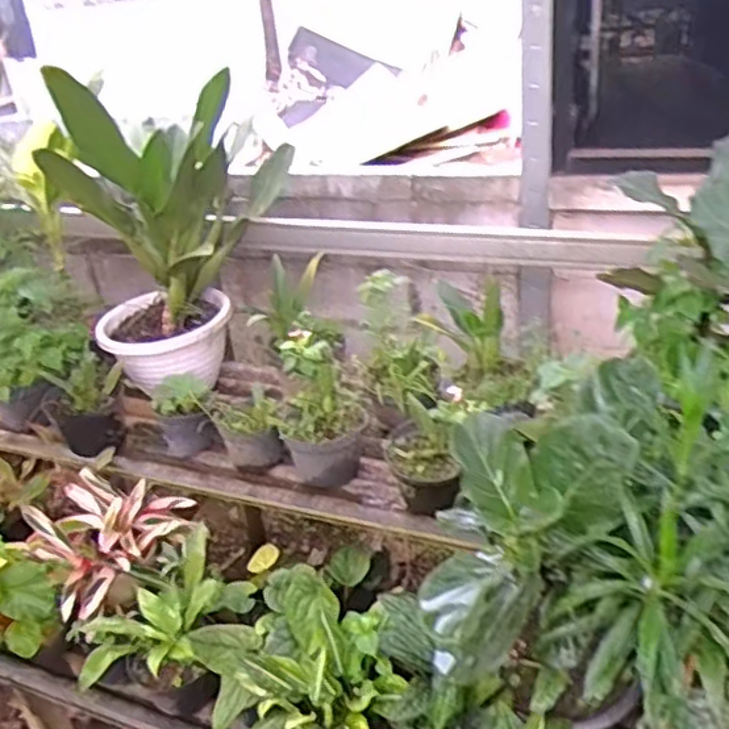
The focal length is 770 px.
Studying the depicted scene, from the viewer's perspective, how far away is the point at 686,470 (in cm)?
100.5

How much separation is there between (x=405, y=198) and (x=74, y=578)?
1.234m

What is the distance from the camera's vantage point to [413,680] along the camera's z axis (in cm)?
126.0

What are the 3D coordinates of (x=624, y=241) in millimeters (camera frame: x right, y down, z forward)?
(534, -253, 1590)

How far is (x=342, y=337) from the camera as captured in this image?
181.4 cm

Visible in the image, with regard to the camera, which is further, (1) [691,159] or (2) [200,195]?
(1) [691,159]

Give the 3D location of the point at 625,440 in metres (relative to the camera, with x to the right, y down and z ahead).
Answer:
(0.334, 0.097, 0.991)

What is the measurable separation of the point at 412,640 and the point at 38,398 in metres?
1.023

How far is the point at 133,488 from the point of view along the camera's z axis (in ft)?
5.595

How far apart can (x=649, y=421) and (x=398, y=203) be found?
3.834ft

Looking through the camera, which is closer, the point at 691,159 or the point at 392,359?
the point at 392,359

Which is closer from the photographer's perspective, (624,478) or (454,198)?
(624,478)

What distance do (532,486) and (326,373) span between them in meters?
0.590

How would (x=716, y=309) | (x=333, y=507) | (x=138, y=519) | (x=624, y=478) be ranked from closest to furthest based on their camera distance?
(x=624, y=478), (x=716, y=309), (x=333, y=507), (x=138, y=519)

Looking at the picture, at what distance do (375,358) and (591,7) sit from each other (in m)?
1.013

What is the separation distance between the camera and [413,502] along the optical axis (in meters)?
1.495

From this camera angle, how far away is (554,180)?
1905 millimetres

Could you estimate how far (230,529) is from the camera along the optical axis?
2512 millimetres

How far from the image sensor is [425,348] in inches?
64.63

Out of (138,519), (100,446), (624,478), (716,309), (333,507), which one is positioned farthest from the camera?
(100,446)

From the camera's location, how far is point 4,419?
197.3 centimetres

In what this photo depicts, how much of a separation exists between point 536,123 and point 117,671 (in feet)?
4.983

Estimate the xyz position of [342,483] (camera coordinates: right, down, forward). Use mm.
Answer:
(-45, 245, 1596)
